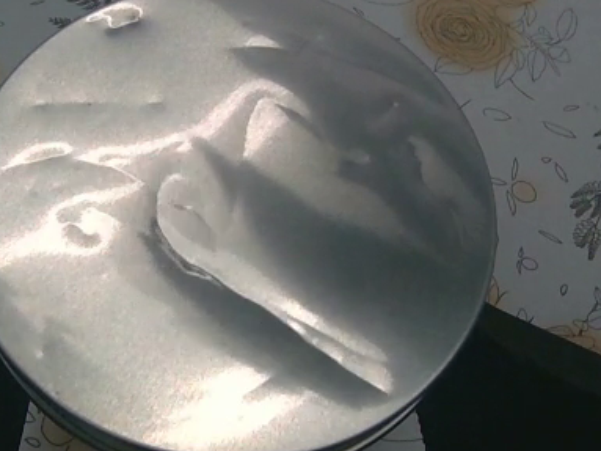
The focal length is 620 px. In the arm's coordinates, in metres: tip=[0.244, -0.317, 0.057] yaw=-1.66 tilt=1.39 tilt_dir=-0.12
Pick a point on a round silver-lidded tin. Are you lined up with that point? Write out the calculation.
Round silver-lidded tin: at (228, 206)
Spot straight below the gripper: (218, 272)
Gap right in the picture ≈ -0.006 m
Gap up in the picture ≈ -0.014 m (as if seen from straight overhead; perspective puts the point's pixel above the landing spot)
Picture right, in the arm's axes = (cos(yaw), sin(yaw)) = (cos(-1.66), sin(-1.66)) = (-0.089, -0.996)
Picture up, in the arm's axes = (-sin(yaw), cos(yaw)) = (0.996, -0.089)
Move = gap right × picture right + gap up × picture up = -0.006 × (-0.089, -0.996) + (-0.014) × (0.996, -0.089) = (-0.013, 0.007) m
New position = tip + move = (0.244, -0.317) + (-0.013, 0.007) = (0.231, -0.310) m
Distance to move = √((-0.013)² + 0.007²) = 0.015 m
Lined up (within 0.02 m)? 0.015 < 0.02, so yes
